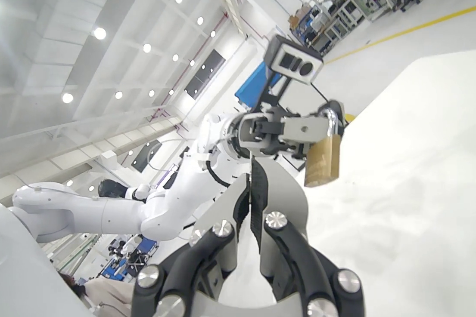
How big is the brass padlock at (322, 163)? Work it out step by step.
Real span ~ 3.8 cm
Edges: (321, 185), (324, 138)
Span in pixels = sqrt((324 - 321)**2 + (185 - 138)**2) = 47 px
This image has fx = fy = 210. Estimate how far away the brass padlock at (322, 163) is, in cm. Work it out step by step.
Depth = focal length * real span / span in pixels = 210 * 3.8 / 47 = 17.0 cm
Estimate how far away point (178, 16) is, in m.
4.237
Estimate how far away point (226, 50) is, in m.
5.929
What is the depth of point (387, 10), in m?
3.884
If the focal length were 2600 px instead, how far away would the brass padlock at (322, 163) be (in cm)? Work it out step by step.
Depth = focal length * real span / span in pixels = 2600 * 3.8 / 47 = 210.2 cm
